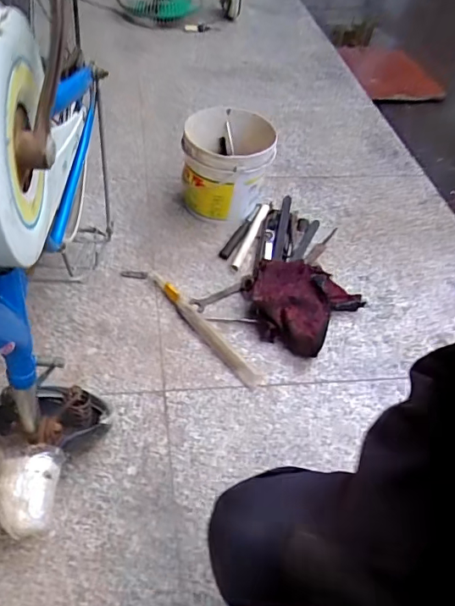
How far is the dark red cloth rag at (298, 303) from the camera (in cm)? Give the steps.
Edges: (248, 279), (326, 333)
True size ≈ 18.4 cm
Size in pixels = √((326 − 248)² + (333 − 279)²) = 95 px
Focal length ≈ 470 px
Depth = focal length × true size / size in pixels = 470 × 18.4 / 95 = 91.0 cm
